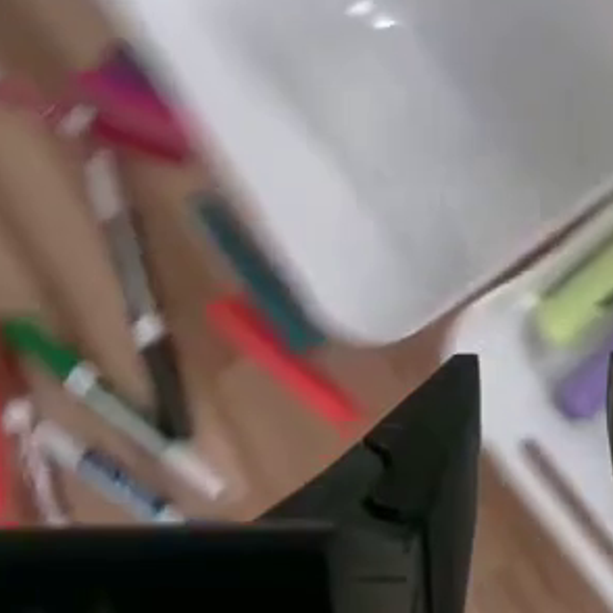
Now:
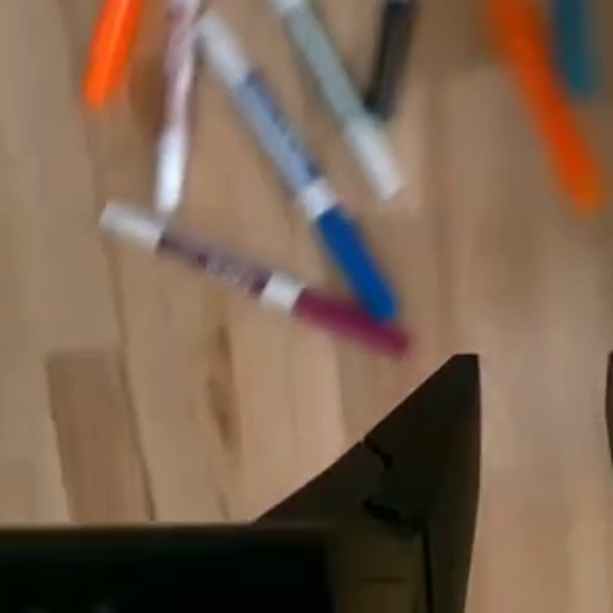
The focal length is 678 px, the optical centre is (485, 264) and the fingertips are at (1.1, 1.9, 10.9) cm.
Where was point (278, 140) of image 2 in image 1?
[122, 493]
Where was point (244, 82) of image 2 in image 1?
[82, 459]
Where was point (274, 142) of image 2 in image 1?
[119, 496]
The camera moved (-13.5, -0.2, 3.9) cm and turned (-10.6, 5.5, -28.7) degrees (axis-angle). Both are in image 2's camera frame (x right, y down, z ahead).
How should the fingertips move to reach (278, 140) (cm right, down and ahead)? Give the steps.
Match in image 1: (122, 493)
Lens distortion: small
Corrected for the turn = (122, 493) rotated by (10.6, -5.5, 28.7) degrees = (5, 151)
Disparity in x = 5 - 278 = -273 px
Pixels from centre = 5 - 485 = -480 px
Depth = (focal length * move right - pixels from centre * move ahead) / disparity = (678 * (-13.5) - (-480) * 3.9) / (-273) = (-9153 - (-1872)) / (-273) = -7281 / (-273) = 26.7 cm
Right of the camera = (x - centre x) * depth / focal length = (278 - 485) * 26.7 / 678 = -8.2 cm
Down from the camera = (y - centre y) * depth / focal length = (140 - 264) * 26.7 / 678 = -4.9 cm
From the fingertips = (right, down, depth) - fingertips = (-8.2, -4.9, 26.7) - (1.1, 1.9, 10.9) = (-9.3, -6.8, 15.8) cm
Between the fingers? no
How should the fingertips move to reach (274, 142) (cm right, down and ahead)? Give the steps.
Match in image 1: (119, 496)
Lens distortion: small
Corrected for the turn = (119, 496) rotated by (10.6, -5.5, 28.7) degrees = (1, 152)
Disparity in x = 1 - 274 = -273 px
Pixels from centre = 1 - 485 = -484 px
Depth = (focal length * move right - pixels from centre * move ahead) / disparity = (678 * (-13.5) - (-484) * 3.9) / (-273) = (-9153 - (-1887.6)) / (-273) = -7265.4 / (-273) = 26.6 cm
Right of the camera = (x - centre x) * depth / focal length = (274 - 485) * 26.6 / 678 = -8.3 cm
Down from the camera = (y - centre y) * depth / focal length = (142 - 264) * 26.6 / 678 = -4.8 cm
From the fingertips = (right, down, depth) - fingertips = (-8.3, -4.8, 26.6) - (1.1, 1.9, 10.9) = (-9.4, -6.7, 15.7) cm
Between the fingers? no
